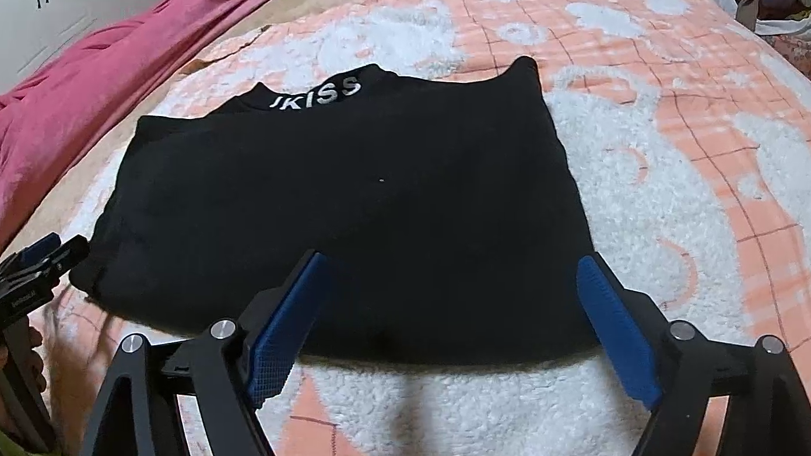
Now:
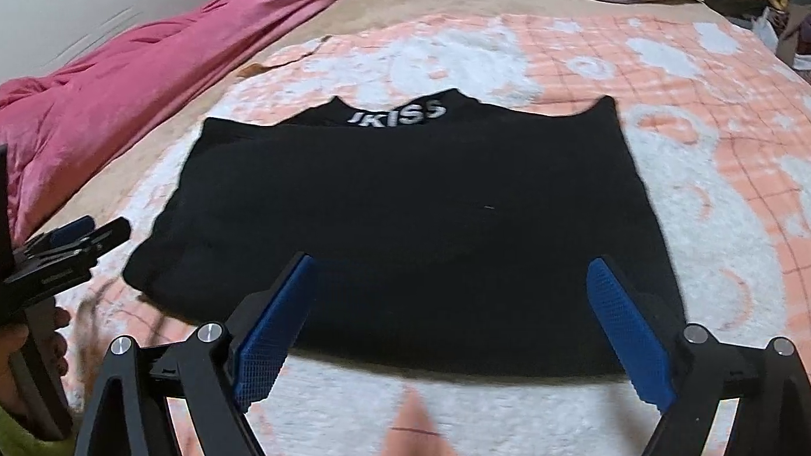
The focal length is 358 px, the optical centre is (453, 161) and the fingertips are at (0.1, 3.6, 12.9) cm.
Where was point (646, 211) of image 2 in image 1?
[567, 177]
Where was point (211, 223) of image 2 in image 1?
[143, 220]
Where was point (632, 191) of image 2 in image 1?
[552, 156]
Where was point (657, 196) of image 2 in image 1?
[583, 160]
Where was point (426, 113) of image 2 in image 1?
[342, 91]
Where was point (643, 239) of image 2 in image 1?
[565, 208]
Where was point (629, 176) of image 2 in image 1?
[549, 140]
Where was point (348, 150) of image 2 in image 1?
[269, 134]
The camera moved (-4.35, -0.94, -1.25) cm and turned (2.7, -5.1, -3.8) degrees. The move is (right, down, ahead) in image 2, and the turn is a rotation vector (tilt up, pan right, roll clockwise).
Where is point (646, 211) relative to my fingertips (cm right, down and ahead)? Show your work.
Same point in image 1: (567, 177)
Lens distortion: too large to triangulate
Estimated depth ≈ 20.5 cm
Right of the camera ≈ 12.4 cm
Down from the camera ≈ 3.2 cm
Offset = (right, down, depth) − fingertips = (12.4, 3.2, 20.5) − (0.1, 3.6, 12.9) = (12.3, -0.4, 7.6) cm
Between the fingers? no
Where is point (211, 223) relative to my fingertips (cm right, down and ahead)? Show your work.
Same point in image 1: (143, 220)
Lens distortion: too large to triangulate
Estimated depth ≈ 24.4 cm
Right of the camera ≈ -20.0 cm
Down from the camera ≈ 5.1 cm
Offset = (right, down, depth) − fingertips = (-20.0, 5.1, 24.4) − (0.1, 3.6, 12.9) = (-20.1, 1.5, 11.5) cm
Between the fingers? no
